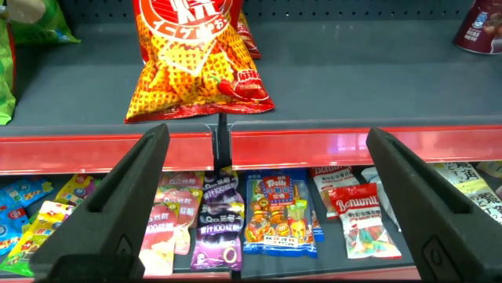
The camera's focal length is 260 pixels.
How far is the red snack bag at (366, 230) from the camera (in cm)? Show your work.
Real span ≈ 16.9 cm
Endpoints: (353, 186), (374, 256)
Span in pixels = √((374 − 353)² + (256 − 186)²) = 73 px
Depth = focal length × real span ÷ span in pixels = 260 × 16.9 ÷ 73 = 60.2 cm
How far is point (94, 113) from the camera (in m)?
0.278
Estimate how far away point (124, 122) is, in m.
0.258
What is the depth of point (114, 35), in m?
0.418
